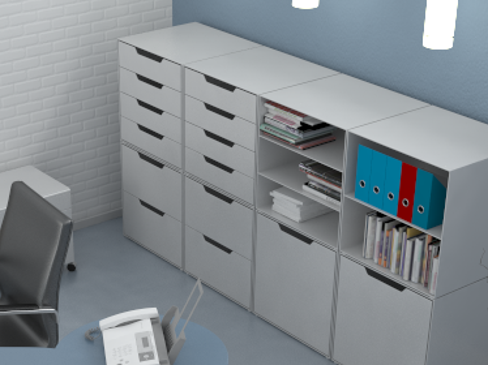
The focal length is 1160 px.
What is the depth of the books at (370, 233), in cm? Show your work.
Endpoints: (373, 213), (367, 258)
Actual size ≈ 20.4 cm
Size in pixels = √((373 - 367)² + (258 - 213)²) = 45 px
Distance from the camera = focal length × actual size / size in pixels = 1160 × 20.4 / 45 = 525.9 cm
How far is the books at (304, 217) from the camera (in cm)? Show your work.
Endpoints: (272, 206), (332, 211)
Actual size ≈ 29.0 cm
Size in pixels = √((332 - 272)² + (211 - 206)²) = 60 px
Distance from the camera = focal length × actual size / size in pixels = 1160 × 29.0 / 60 = 560.7 cm
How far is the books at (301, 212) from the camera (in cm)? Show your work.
Endpoints: (272, 205), (332, 210)
Actual size ≈ 28.4 cm
Size in pixels = √((332 - 272)² + (210 - 205)²) = 60 px
Distance from the camera = focal length × actual size / size in pixels = 1160 × 28.4 / 60 = 549.1 cm
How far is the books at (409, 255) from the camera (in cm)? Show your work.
Endpoints: (414, 230), (408, 280)
Actual size ≈ 21.2 cm
Size in pixels = √((414 - 408)² + (280 - 230)²) = 50 px
Distance from the camera = focal length × actual size / size in pixels = 1160 × 21.2 / 50 = 491.8 cm
